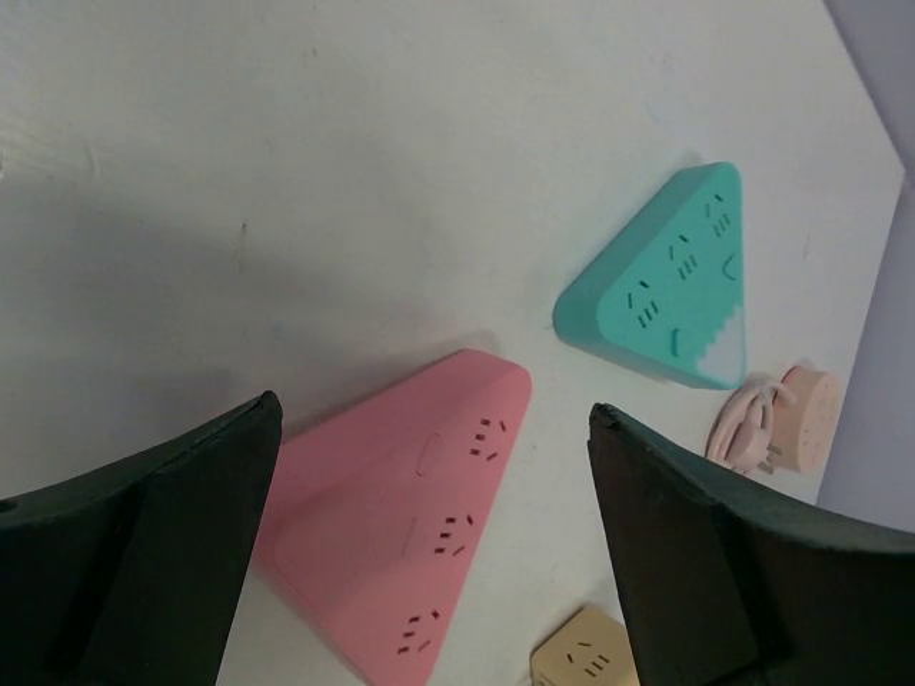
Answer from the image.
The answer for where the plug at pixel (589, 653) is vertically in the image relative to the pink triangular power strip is down.
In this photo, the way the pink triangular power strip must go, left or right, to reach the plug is right.
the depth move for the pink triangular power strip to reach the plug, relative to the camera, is farther
